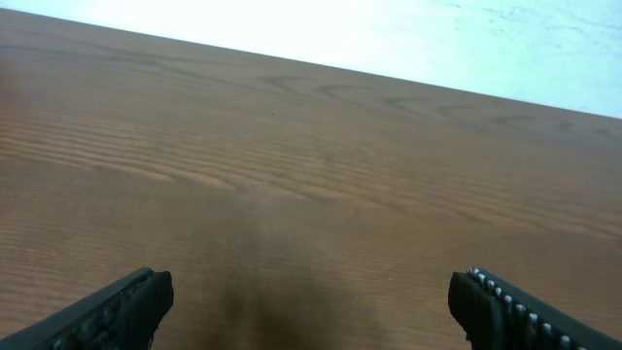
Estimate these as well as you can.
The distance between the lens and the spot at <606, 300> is 29.5 centimetres.
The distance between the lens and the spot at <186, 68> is 47.8 centimetres.
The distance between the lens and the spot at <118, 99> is 39.1 centimetres.
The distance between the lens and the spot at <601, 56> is 57.1 centimetres.
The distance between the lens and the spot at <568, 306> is 28.3 centimetres.
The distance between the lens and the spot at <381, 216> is 32.4 centimetres.
